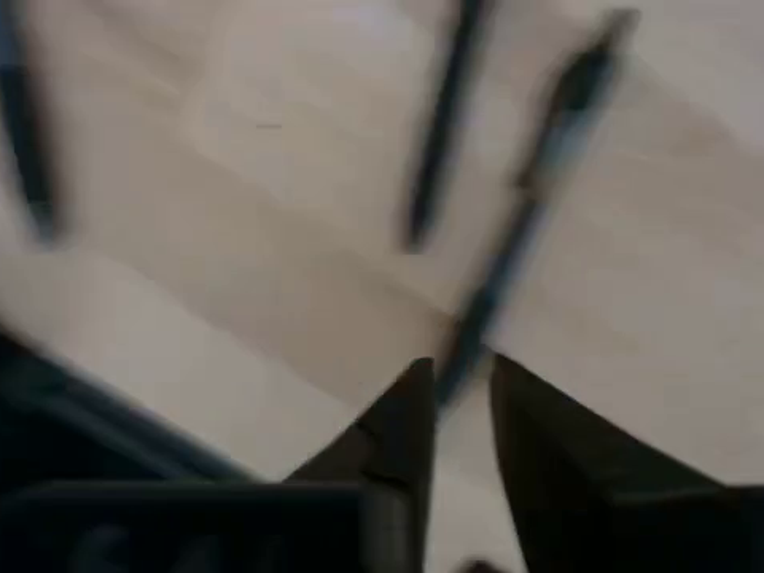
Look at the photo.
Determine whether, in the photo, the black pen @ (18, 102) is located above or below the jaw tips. above
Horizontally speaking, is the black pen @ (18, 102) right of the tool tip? no
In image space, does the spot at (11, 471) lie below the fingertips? yes
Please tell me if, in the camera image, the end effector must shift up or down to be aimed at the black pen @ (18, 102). up
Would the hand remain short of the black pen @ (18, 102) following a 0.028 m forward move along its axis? yes
